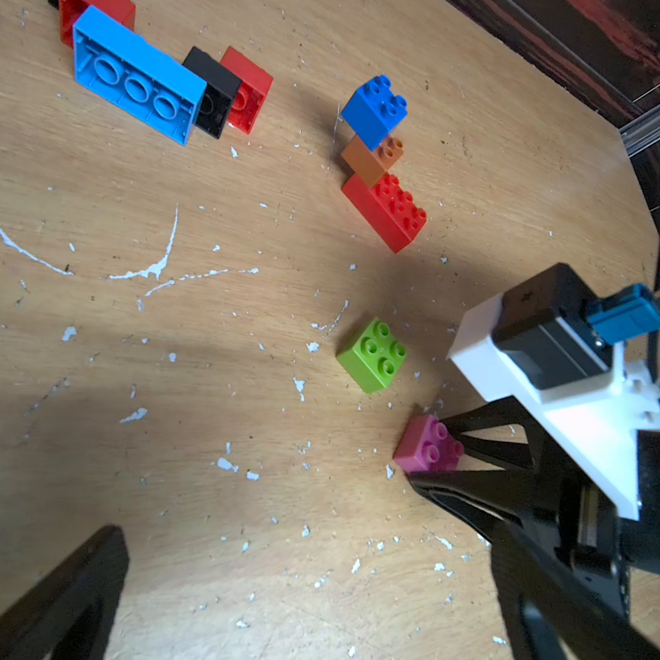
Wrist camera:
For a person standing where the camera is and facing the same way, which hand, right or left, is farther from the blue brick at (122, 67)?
Right.

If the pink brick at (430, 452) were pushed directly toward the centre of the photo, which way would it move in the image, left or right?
Left.

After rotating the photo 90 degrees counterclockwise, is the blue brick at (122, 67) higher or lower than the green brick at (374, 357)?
Lower.

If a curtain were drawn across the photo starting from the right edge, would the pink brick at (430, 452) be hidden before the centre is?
Yes.

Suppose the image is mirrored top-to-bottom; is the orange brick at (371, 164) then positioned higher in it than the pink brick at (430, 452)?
No.

